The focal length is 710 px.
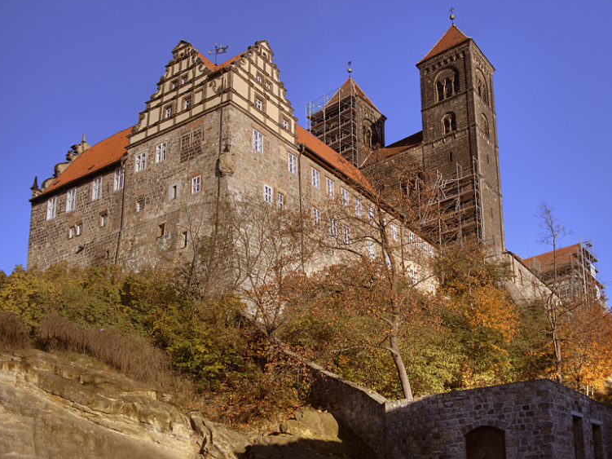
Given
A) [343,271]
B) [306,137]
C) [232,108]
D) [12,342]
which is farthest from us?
[306,137]

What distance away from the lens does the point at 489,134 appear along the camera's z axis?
50.9 meters

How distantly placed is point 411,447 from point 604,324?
1619 cm

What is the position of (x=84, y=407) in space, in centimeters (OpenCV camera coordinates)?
(-490, 393, 1596)

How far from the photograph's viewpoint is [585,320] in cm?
2838

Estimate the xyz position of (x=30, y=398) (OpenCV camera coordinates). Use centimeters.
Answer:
(-593, 363, 1559)

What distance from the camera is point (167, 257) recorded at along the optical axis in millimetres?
30177

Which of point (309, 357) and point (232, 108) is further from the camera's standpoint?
point (232, 108)

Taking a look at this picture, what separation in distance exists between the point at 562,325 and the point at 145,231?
1852 centimetres

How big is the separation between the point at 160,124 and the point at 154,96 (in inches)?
76.9

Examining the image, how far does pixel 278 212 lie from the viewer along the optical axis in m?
31.0

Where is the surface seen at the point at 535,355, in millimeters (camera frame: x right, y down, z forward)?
(8906, 4897, 27170)

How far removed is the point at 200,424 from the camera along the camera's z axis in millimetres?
16755

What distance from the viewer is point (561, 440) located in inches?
601

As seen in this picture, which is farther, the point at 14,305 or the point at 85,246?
the point at 85,246

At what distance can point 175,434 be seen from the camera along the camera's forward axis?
53.0 feet

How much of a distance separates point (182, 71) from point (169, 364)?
18649 mm

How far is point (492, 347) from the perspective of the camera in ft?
83.6

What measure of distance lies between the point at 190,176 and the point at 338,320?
1256cm

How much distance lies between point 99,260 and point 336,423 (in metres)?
18.6

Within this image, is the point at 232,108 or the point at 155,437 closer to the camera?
the point at 155,437

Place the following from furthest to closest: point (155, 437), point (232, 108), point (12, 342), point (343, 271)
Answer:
point (232, 108)
point (343, 271)
point (12, 342)
point (155, 437)

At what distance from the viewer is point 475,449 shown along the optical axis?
16112 millimetres
